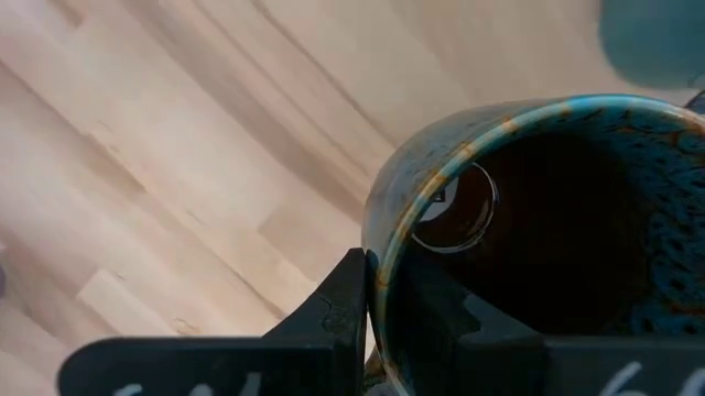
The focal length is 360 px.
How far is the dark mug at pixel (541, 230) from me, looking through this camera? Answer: roughly 168 millimeters
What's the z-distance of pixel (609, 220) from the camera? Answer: roughly 138 millimeters
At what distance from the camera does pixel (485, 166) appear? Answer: roughly 187 millimeters
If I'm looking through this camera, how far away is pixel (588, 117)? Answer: roughly 94 millimeters
